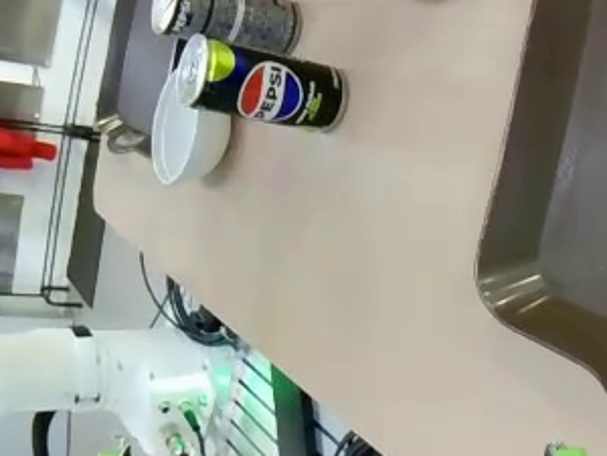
will need to grip the can at column 272, row 88, how wide is it
Report lengths in cm. 4.5
Give an estimate of the overall length of the can at column 272, row 88. Report lengths in cm. 12.4
